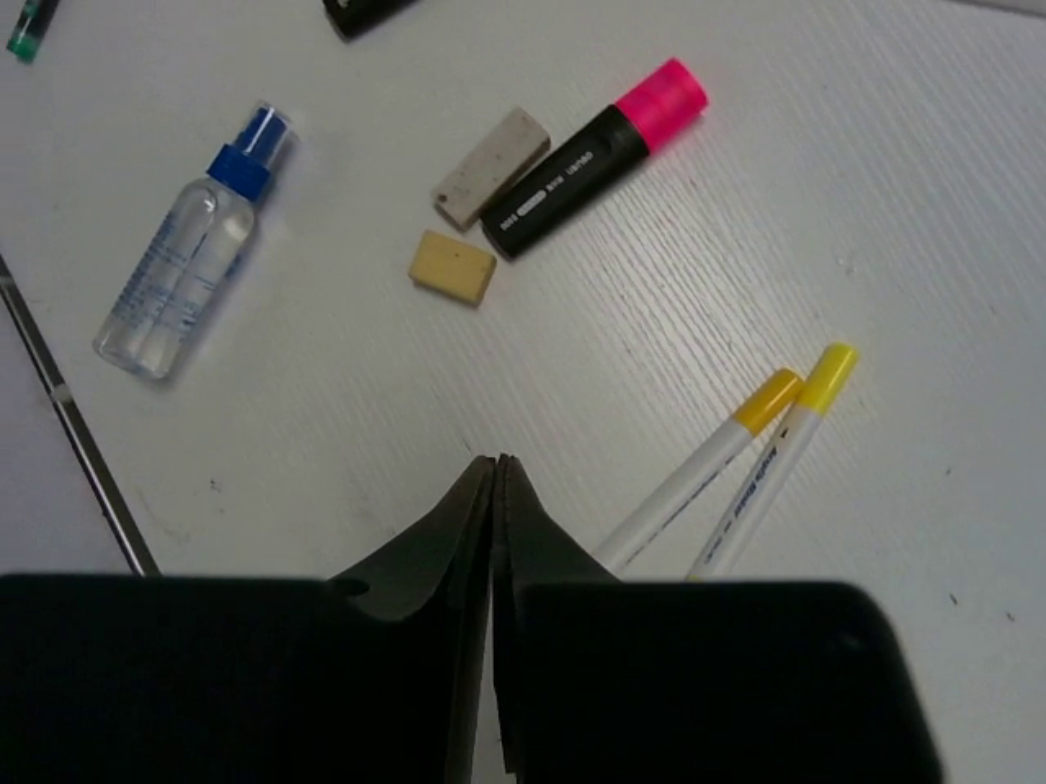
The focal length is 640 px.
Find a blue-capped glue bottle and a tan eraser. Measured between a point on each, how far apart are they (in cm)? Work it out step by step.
Blue-capped glue bottle: pixel (190, 257), depth ~ 27.2 cm
Tan eraser: pixel (451, 268), depth ~ 27.2 cm
Offset in the image plane ~ 11.3 cm
Depth offset = 27.2 - 27.2 = 0.0 cm
Total distance = sqrt(offset in the image plane**2 + depth offset**2) = sqrt(11.3**2 + 0.0**2) = 11.3 cm
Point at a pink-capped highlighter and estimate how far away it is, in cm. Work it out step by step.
Pixel: (662, 106)
Edge pixels: (491, 238), (695, 80)
Span in the image = sqrt((695 - 491)**2 + (238 - 80)**2) = 258 px
Real span ~ 10.6 cm
Depth = focal length * real span / span in the image = 640 * 10.6 / 258 = 26.3 cm
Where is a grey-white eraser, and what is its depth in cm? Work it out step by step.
Pixel: (517, 142)
Edge pixels: (444, 215), (537, 123)
Span in the image = sqrt((537 - 444)**2 + (215 - 123)**2) = 131 px
Real span ~ 5.6 cm
Depth = focal length * real span / span in the image = 640 * 5.6 / 131 = 27.4 cm
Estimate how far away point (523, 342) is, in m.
0.280
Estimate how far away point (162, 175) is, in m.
0.302
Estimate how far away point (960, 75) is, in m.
0.263
